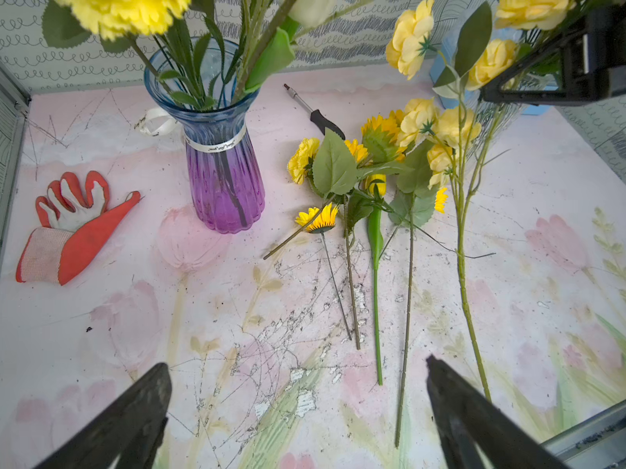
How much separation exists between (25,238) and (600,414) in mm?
812

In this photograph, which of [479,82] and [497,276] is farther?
[497,276]

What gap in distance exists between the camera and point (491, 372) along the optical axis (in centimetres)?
37.9

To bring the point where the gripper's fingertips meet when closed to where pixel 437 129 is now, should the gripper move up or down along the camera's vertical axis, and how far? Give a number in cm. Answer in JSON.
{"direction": "up", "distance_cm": 15.9}

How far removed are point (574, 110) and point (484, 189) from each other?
1.382 ft

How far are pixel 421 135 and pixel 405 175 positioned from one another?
10.5 cm

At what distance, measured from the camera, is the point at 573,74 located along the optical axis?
8.86 inches

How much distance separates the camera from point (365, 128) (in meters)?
0.439

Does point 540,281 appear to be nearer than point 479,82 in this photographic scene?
No

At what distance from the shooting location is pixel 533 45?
0.251 meters

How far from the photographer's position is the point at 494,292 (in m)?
0.431

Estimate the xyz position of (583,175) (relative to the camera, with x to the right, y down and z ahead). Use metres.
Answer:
(0.558, -0.115, 0.574)

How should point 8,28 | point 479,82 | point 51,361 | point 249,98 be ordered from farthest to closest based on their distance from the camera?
point 8,28
point 51,361
point 479,82
point 249,98

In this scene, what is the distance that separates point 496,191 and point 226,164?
50.2 cm

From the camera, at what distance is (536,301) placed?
435 mm

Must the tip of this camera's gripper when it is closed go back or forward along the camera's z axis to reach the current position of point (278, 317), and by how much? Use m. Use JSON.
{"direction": "forward", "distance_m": 0.267}

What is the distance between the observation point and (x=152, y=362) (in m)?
0.317

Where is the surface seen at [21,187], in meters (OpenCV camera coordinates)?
(-0.444, -0.068, 0.376)

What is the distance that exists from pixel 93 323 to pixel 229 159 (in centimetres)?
26.6

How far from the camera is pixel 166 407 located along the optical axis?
0.093m

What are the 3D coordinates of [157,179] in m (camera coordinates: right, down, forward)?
(-0.257, -0.085, 0.418)

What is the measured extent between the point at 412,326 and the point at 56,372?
45.3 centimetres

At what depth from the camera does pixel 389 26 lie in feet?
1.984

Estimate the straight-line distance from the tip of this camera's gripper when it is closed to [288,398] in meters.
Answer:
0.271

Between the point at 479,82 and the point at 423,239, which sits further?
the point at 423,239

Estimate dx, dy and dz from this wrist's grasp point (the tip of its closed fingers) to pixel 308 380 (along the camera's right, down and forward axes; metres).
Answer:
(-0.002, 0.125, 0.242)

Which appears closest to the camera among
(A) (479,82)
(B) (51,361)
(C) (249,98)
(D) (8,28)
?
(C) (249,98)
